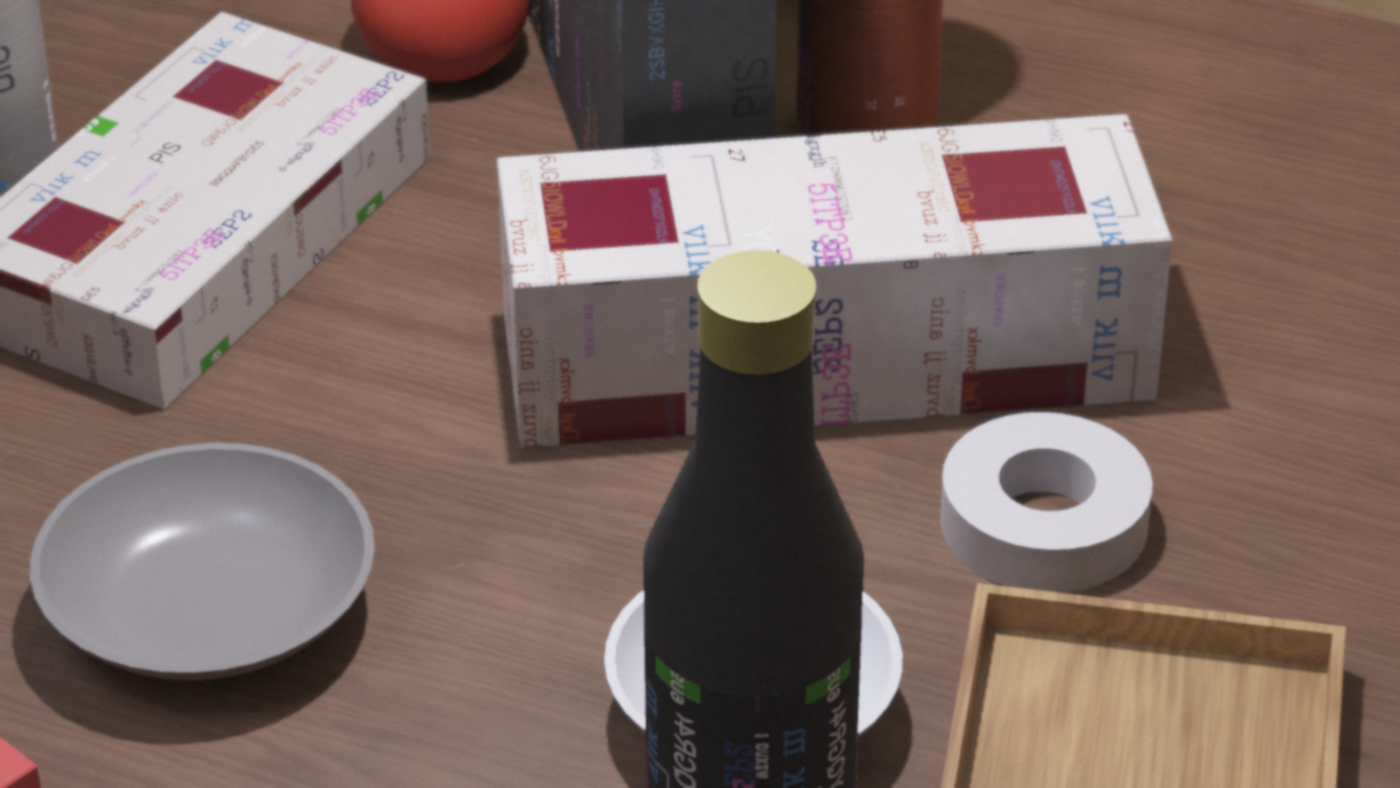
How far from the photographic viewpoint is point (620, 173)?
1.251 meters

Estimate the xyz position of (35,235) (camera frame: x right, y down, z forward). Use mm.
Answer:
(-230, -55, 1280)

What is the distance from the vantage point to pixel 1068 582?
1.189 metres

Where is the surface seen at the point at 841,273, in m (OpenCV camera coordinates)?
(0.047, -0.040, 1.215)

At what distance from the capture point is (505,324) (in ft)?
4.252

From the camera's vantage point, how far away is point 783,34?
144.0 centimetres

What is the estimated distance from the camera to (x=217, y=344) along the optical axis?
1281 mm

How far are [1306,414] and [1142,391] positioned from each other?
56 mm

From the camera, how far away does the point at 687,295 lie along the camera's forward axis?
1214 mm

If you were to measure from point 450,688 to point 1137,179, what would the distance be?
0.964 feet

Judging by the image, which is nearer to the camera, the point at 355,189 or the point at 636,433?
the point at 636,433

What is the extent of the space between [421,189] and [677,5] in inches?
6.17

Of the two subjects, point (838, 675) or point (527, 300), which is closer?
point (838, 675)

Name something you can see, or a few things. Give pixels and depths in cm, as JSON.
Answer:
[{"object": "bowl", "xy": [202, 560], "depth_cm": 119.8}]

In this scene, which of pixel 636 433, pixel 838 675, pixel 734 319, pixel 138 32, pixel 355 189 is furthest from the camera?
pixel 138 32

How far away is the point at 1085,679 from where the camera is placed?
45.53 inches

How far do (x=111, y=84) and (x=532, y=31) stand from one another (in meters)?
0.164

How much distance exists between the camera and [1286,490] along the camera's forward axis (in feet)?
4.038
